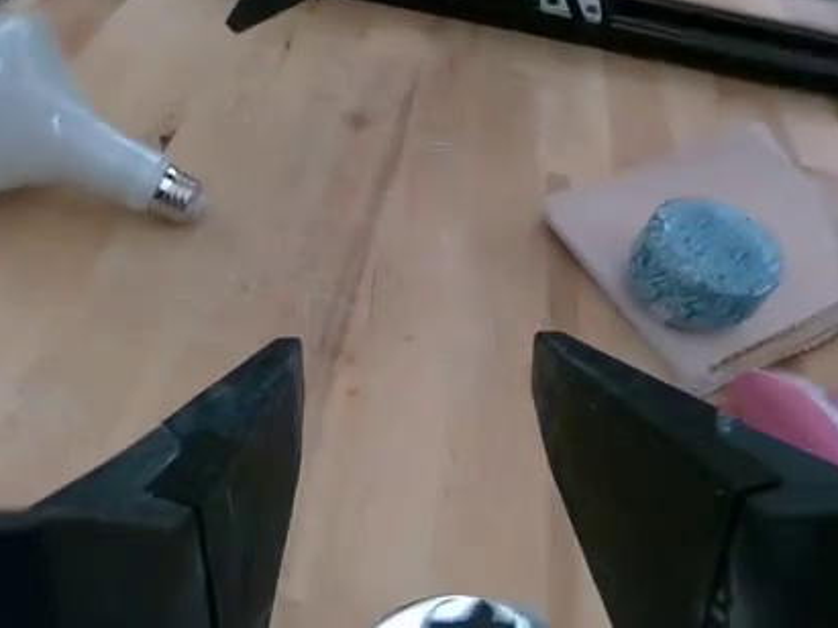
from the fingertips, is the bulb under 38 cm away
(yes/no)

yes

